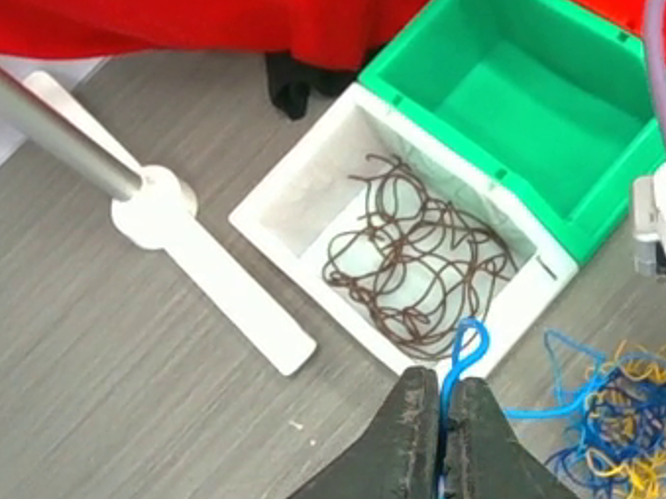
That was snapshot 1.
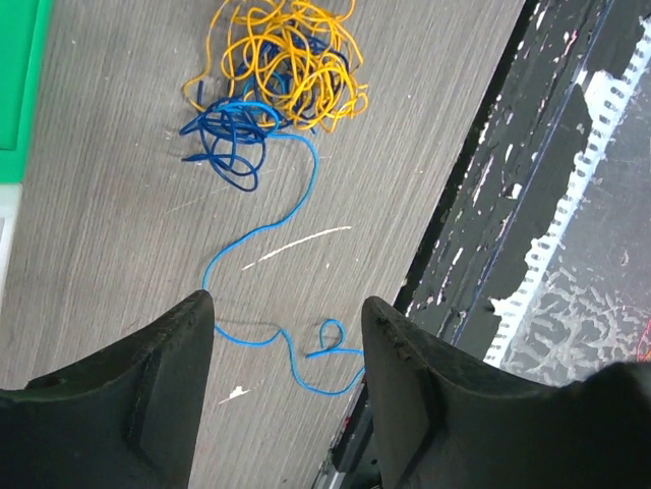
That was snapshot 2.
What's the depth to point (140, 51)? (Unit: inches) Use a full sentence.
Point (140, 51) has a depth from the camera of 8.7 inches.
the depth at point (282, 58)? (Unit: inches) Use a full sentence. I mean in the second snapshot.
Seen from the camera, point (282, 58) lies at a depth of 9.1 inches.
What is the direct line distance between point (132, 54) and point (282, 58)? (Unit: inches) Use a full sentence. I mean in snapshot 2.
The straight-line distance between point (132, 54) and point (282, 58) is 3.1 inches.
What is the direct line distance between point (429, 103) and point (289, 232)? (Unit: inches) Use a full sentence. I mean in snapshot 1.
Measured point to point, point (429, 103) and point (289, 232) are 5.3 inches apart.
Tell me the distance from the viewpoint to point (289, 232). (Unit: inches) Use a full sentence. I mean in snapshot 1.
The camera is separated from point (289, 232) by 22.9 inches.
